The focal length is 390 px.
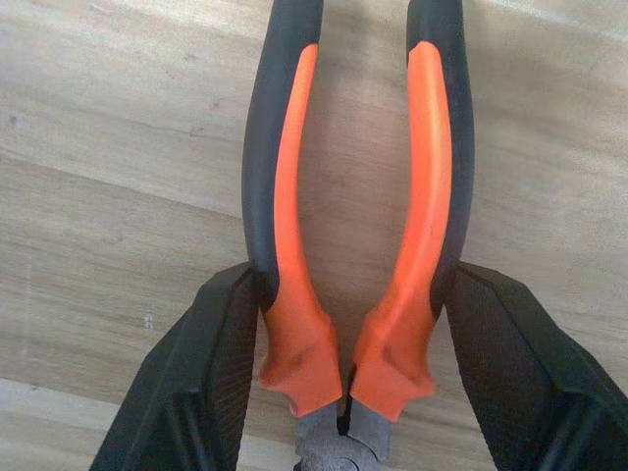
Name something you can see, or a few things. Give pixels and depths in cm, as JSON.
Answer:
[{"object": "orange-and-black pliers", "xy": [294, 245], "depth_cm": 8.3}]

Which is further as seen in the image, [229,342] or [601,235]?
[601,235]

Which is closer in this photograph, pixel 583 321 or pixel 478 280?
pixel 478 280

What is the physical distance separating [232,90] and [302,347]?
6.9cm

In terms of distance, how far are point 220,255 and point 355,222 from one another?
0.126 ft

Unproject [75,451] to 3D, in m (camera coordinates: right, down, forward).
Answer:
(-0.074, 0.068, 0.120)

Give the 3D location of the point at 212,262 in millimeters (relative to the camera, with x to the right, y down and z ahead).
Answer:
(-27, 7, 108)

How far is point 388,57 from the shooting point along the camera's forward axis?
0.327 ft

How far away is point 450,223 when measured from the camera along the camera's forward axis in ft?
0.271

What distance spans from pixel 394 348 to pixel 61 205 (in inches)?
3.76

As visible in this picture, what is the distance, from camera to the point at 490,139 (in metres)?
0.102

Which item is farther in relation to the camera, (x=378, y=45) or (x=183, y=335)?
(x=378, y=45)

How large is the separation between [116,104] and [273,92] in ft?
0.161

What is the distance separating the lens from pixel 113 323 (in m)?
0.110

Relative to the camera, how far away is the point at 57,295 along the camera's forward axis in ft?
0.356

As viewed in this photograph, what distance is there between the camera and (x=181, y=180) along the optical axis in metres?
0.105

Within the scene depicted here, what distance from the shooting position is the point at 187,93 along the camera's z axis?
0.103 m

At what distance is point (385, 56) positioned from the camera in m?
0.100
